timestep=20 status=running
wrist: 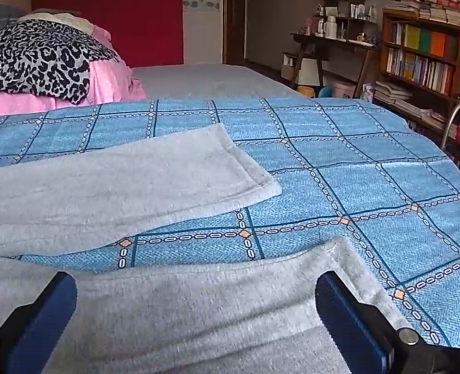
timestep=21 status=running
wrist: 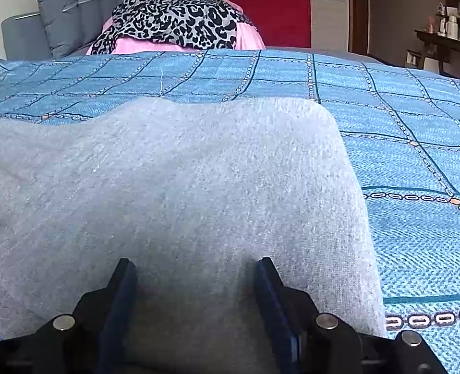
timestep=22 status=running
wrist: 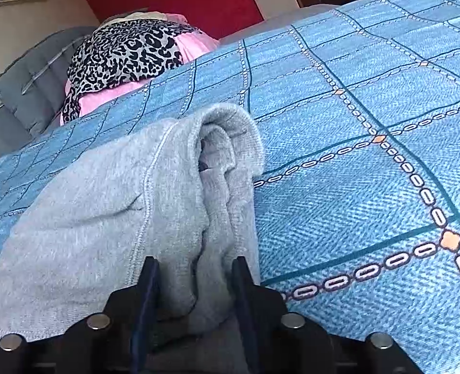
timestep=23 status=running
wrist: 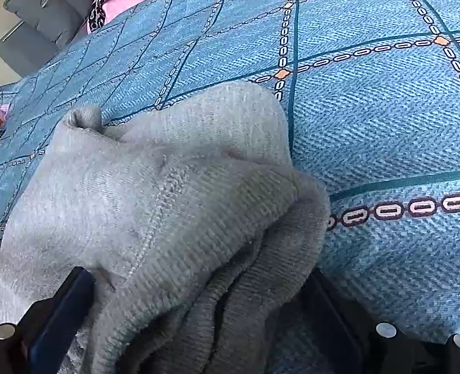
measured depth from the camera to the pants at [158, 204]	0.1 meters
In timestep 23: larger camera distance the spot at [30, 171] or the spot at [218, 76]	The spot at [30, 171]
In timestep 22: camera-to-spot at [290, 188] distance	0.2 meters
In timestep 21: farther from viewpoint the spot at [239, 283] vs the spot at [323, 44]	The spot at [323, 44]
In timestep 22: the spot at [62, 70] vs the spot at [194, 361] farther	The spot at [62, 70]
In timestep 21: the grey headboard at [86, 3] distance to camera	1.3 meters
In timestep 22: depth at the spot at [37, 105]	1.3 meters
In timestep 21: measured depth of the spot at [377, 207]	0.2 meters
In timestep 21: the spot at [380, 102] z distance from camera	0.5 meters
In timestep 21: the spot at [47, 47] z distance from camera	1.2 meters
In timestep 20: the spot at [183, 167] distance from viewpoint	0.4 meters
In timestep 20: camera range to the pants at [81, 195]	0.4 meters
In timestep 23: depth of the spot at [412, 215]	0.1 meters
